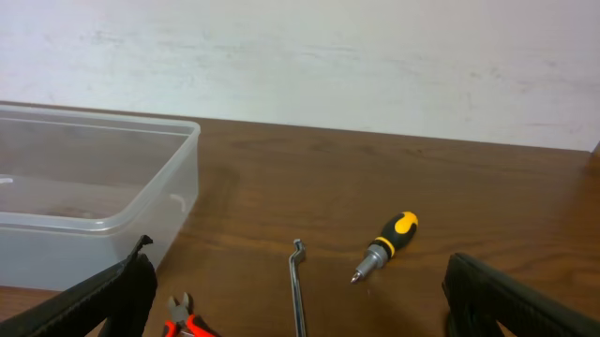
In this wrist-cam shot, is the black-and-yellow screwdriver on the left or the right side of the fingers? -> Right.
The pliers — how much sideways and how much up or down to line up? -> Left by 0.09m and down by 0.15m.
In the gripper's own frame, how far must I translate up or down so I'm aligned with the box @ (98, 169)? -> Down by 0.08m.
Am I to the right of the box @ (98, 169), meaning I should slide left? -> Yes.
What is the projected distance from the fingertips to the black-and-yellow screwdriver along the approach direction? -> Approx. 0.20m.
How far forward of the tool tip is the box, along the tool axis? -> Approx. 0.26m.
